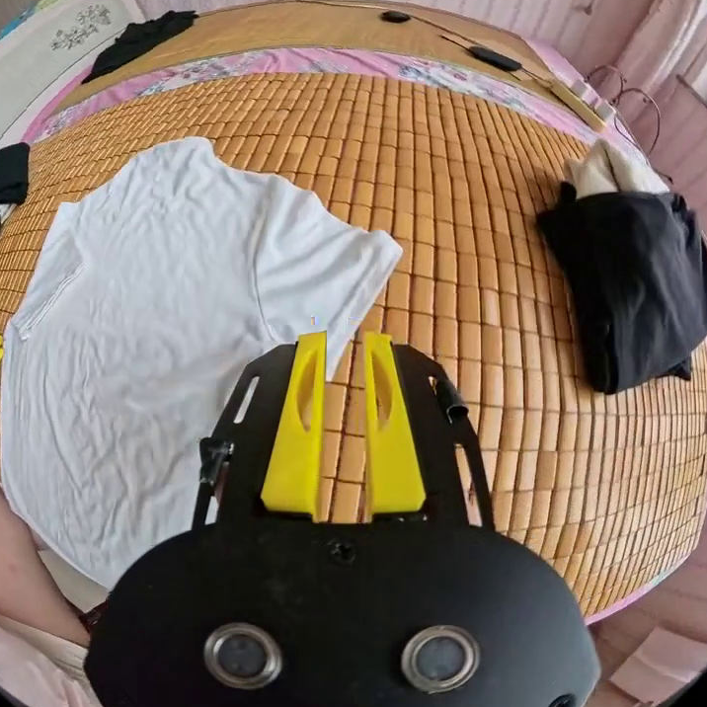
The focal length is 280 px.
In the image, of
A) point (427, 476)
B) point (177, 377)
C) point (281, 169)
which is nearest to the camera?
point (427, 476)

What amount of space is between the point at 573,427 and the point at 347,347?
0.804 feet

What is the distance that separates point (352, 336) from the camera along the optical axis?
0.784 ft

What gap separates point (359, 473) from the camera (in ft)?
0.707

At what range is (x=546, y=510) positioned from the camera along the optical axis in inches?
8.33

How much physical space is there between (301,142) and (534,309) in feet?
1.128

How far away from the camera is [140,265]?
250 millimetres

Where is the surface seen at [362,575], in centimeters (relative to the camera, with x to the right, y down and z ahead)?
(0.2, 4.2, 4.3)

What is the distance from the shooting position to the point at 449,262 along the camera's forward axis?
0.261m

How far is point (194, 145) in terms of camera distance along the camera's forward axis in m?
0.286

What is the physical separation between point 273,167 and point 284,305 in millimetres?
187

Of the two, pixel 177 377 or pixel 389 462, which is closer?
pixel 389 462

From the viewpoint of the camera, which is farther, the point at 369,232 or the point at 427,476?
the point at 369,232

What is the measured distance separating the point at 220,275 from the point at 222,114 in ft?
1.032

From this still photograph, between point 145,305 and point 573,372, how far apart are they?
456mm

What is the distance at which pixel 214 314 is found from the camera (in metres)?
0.238

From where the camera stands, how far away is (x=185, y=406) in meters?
0.216

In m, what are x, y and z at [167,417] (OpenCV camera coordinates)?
(-0.166, 0.060, 0.213)

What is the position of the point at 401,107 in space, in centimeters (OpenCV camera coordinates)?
(8.0, -37.7, 32.1)

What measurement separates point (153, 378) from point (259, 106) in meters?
0.424

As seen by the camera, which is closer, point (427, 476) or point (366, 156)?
point (427, 476)

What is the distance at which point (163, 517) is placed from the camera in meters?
0.191

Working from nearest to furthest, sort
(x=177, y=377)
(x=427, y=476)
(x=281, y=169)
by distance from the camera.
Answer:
1. (x=427, y=476)
2. (x=177, y=377)
3. (x=281, y=169)
